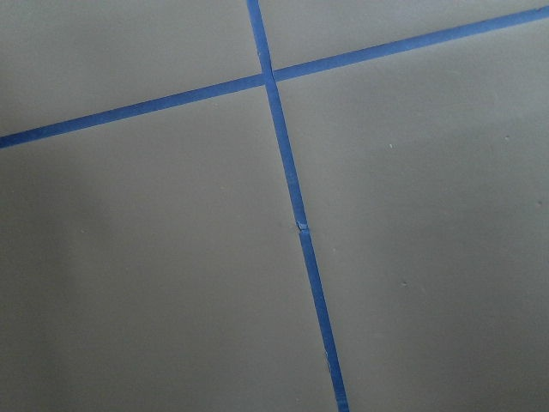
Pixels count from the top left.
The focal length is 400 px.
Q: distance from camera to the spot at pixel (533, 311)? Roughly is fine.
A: ~354 mm
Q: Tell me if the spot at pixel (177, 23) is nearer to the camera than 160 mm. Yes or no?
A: no
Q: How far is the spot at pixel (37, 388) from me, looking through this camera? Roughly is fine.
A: ~371 mm
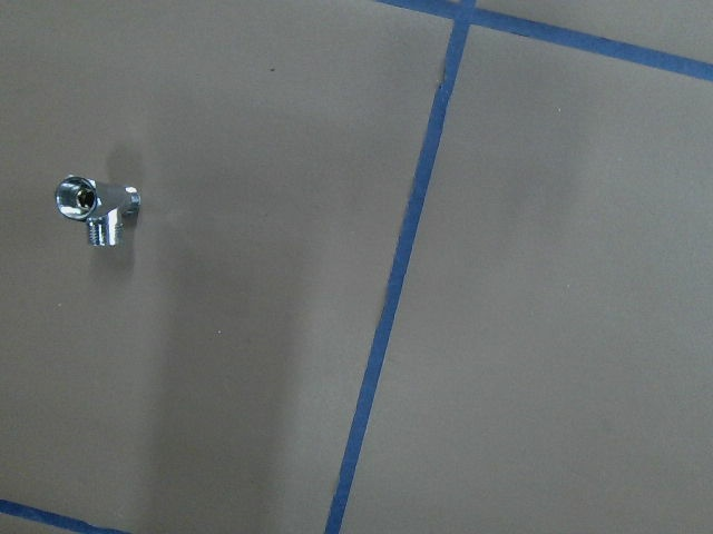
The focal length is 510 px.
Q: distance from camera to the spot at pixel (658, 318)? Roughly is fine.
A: ~332 mm
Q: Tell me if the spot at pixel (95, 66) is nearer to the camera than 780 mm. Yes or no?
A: yes
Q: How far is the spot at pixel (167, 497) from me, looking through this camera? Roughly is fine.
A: ~358 mm
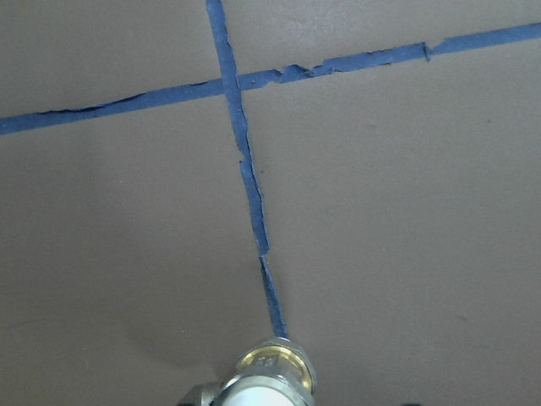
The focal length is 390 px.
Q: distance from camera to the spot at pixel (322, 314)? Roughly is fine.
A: ~231 mm
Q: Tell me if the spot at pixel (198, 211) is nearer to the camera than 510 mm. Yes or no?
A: yes
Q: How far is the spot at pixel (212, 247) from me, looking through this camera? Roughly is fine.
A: ~231 mm
